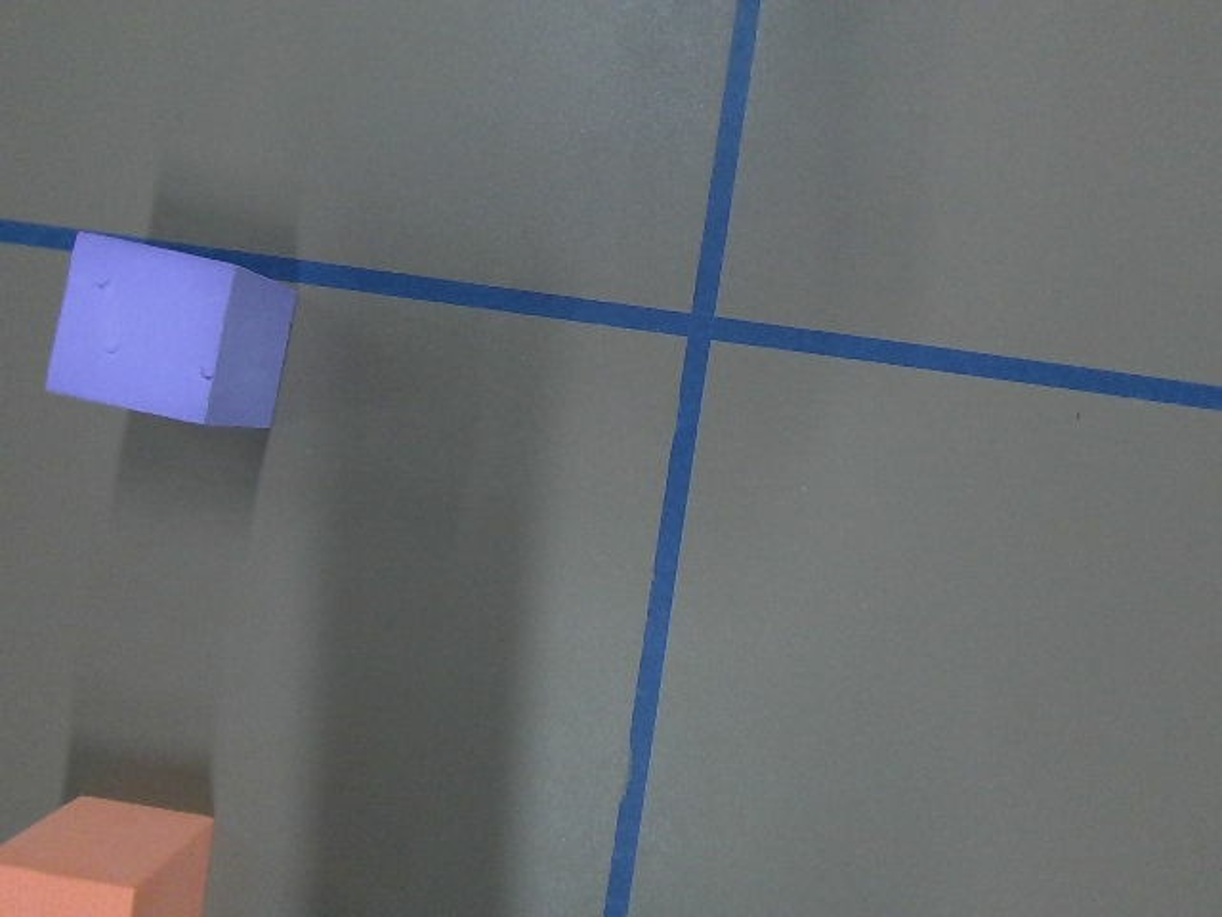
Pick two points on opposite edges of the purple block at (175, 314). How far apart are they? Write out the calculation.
Actual span ≈ 5.9 cm
Edges: (156, 412), (188, 255)
Span in pixels = √((188 - 156)² + (412 - 255)²) = 160 px
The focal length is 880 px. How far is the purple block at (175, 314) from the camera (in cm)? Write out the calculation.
Depth = focal length · actual span / span in pixels = 880 · 5.9 / 160 = 32.5 cm
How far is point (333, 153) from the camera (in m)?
0.382
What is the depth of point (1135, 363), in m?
0.378
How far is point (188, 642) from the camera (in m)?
0.383
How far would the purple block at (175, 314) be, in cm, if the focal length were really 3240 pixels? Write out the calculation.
Depth = focal length · actual span / span in pixels = 3240 · 5.9 / 160 = 119.5 cm
